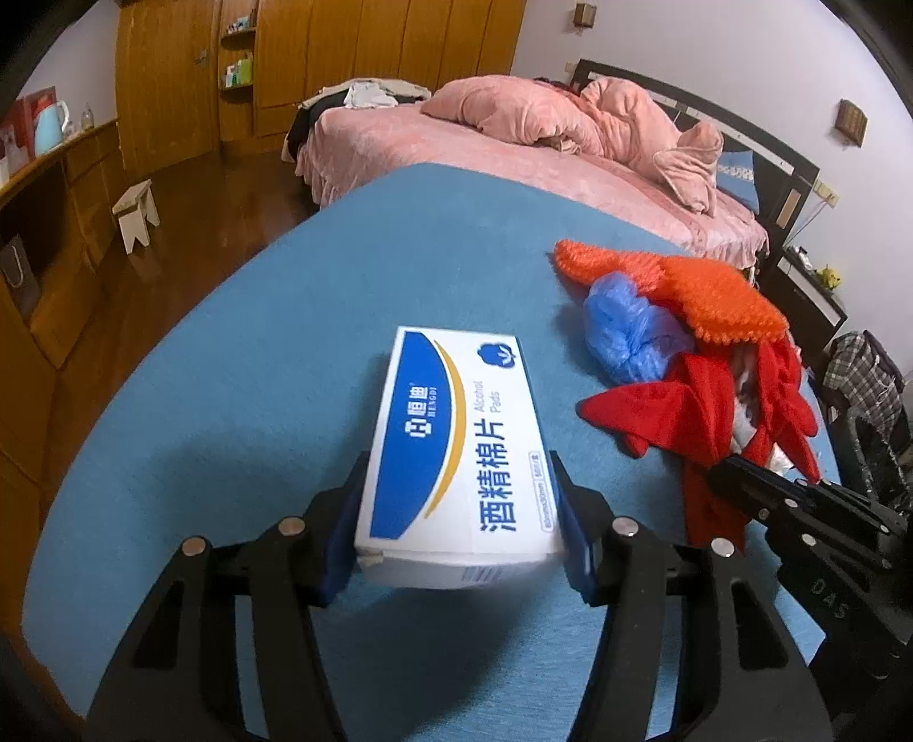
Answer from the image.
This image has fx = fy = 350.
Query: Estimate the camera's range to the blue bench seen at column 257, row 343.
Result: 17.6 centimeters
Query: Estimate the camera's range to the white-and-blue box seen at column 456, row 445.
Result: 10.6 centimeters
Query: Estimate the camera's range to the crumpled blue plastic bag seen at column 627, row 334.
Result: 18.3 centimeters
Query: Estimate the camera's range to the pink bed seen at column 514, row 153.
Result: 71.1 centimeters
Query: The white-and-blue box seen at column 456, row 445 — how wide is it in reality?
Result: 5.4 centimeters
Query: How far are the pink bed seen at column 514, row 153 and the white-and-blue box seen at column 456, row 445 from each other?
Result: 82.9 centimeters
